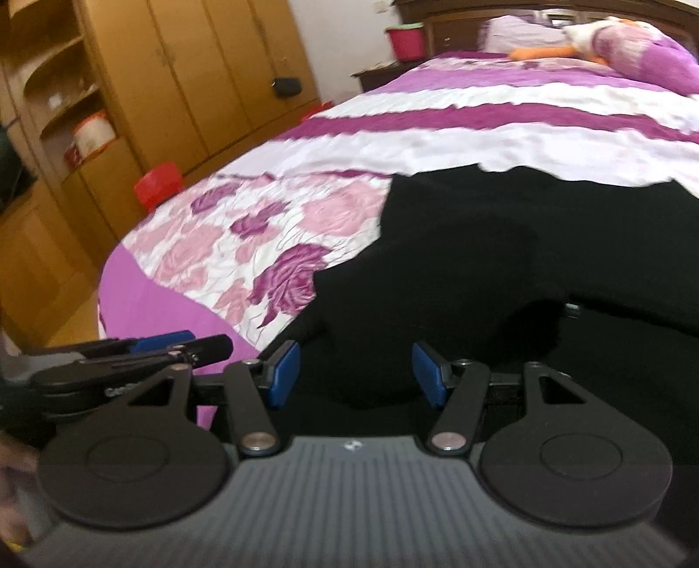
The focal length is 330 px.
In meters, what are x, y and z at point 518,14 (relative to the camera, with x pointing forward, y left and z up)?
(1.274, -0.960, 1.508)

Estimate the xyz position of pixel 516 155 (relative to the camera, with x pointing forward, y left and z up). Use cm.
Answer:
(36.9, -21.0, 15.1)

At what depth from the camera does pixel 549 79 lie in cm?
72.2

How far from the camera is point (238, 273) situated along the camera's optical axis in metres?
0.34

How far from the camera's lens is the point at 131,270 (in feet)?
1.56

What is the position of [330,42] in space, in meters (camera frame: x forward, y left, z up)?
(2.118, 0.194, 1.821)

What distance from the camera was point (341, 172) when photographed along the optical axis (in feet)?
1.56

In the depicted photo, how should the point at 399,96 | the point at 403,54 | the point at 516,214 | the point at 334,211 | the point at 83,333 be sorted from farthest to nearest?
1. the point at 403,54
2. the point at 83,333
3. the point at 399,96
4. the point at 334,211
5. the point at 516,214

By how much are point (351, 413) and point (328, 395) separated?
21 millimetres

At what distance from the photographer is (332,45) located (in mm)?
2135

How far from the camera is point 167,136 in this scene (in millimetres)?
1586

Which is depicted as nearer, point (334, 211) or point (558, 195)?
point (558, 195)

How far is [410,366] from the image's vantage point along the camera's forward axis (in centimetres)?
19.5

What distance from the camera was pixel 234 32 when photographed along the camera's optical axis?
1708 mm

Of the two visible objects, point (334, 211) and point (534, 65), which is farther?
point (534, 65)

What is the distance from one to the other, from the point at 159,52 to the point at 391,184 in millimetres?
1977

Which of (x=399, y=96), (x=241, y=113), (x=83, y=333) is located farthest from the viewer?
(x=241, y=113)

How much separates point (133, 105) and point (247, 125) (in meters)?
0.85

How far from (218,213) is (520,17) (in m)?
1.95

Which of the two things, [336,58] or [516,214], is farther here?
[336,58]

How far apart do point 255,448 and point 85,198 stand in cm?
204.7

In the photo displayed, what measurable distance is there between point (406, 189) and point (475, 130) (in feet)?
0.75

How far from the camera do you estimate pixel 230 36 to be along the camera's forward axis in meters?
1.70
